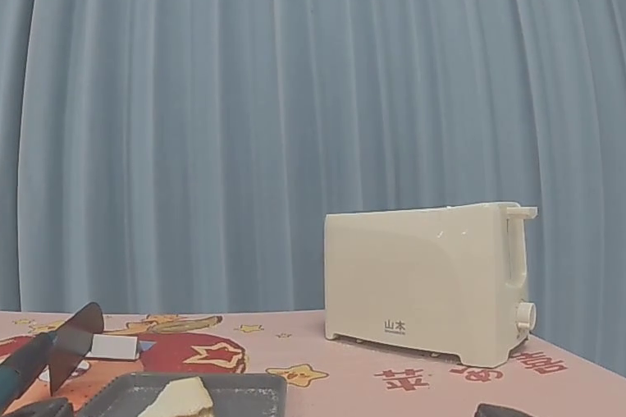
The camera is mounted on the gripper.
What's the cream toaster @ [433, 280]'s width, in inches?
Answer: 5.8 in
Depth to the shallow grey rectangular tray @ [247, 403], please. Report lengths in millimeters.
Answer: 337 mm
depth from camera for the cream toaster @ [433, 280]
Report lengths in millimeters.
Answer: 417 mm
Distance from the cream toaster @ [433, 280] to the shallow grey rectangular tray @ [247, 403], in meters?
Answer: 0.217 m
